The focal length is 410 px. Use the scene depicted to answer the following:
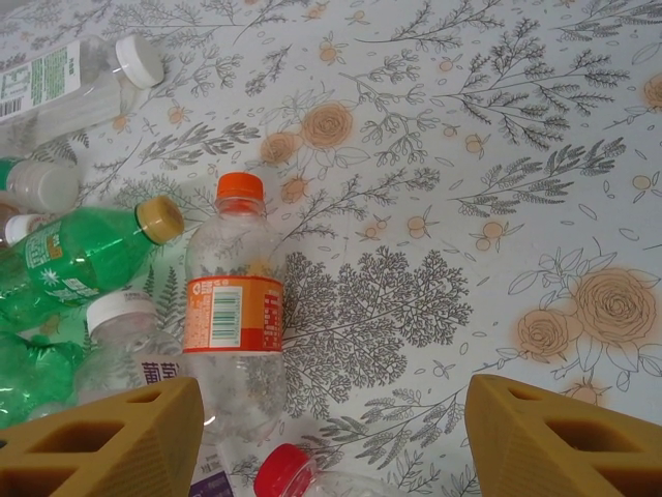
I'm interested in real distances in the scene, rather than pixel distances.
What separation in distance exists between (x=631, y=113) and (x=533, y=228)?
0.320ft

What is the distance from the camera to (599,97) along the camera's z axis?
0.860 feet

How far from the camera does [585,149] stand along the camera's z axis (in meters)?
0.255

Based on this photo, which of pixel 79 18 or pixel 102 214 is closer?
pixel 102 214

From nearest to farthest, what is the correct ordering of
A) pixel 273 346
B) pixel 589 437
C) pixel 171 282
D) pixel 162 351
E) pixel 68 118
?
pixel 589 437
pixel 273 346
pixel 162 351
pixel 171 282
pixel 68 118

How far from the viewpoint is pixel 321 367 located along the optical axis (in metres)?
0.258

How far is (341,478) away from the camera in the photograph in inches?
9.17

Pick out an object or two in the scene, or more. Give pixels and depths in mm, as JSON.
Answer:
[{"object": "orange-labelled bottle", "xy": [233, 316], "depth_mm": 220}, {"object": "red-capped bottle", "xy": [281, 475], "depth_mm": 212}]

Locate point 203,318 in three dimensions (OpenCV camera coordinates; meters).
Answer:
(-0.070, 0.039, 0.222)

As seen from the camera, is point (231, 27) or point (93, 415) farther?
point (231, 27)

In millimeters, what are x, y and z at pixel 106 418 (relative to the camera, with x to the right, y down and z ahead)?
(-40, 30, 71)

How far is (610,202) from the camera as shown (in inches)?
9.55

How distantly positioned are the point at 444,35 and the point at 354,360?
24.5cm

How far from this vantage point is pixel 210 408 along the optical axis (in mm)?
236

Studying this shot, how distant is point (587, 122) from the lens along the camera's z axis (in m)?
0.259

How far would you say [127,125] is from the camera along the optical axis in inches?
14.11

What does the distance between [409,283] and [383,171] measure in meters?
0.081

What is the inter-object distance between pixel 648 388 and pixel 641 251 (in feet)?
0.248
